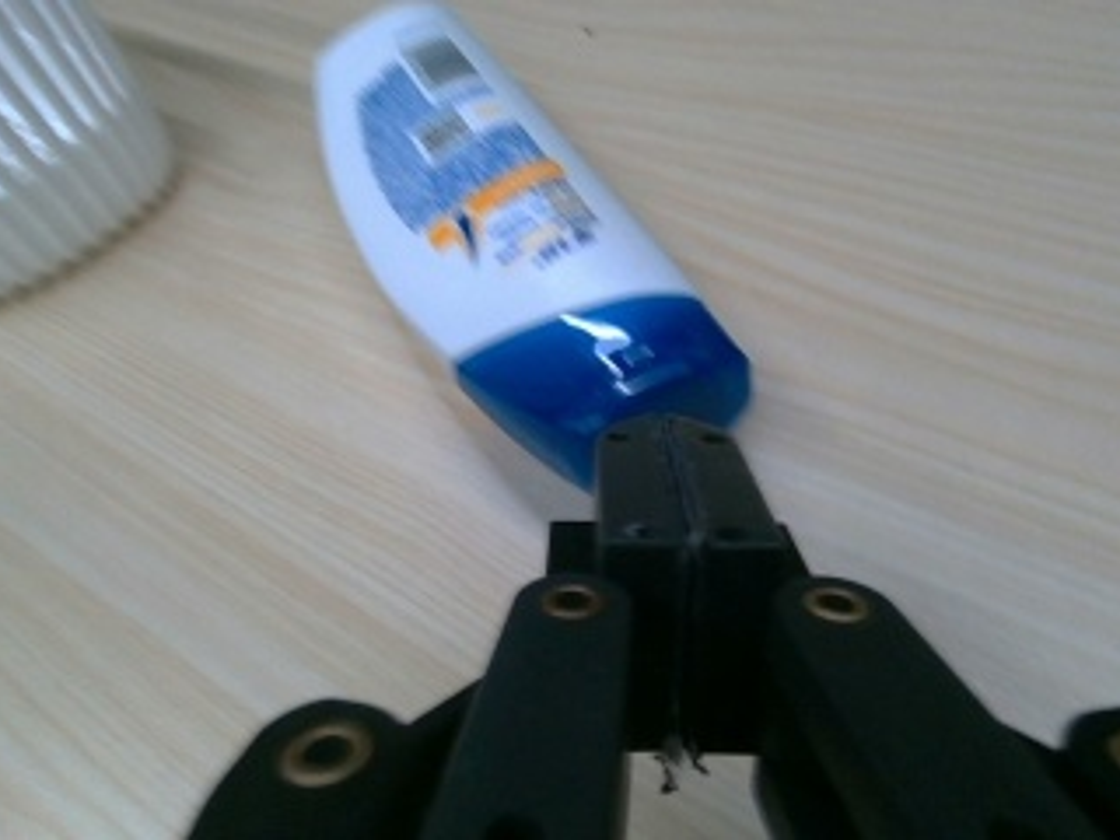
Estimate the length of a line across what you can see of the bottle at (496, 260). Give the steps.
True span ≈ 5.5 cm
Endpoints: (416, 329), (598, 175)
Apparent span = √((598 - 416)² + (329 - 175)²) = 238 px
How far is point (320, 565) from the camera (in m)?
0.17
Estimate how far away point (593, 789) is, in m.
0.05
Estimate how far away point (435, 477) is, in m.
0.17
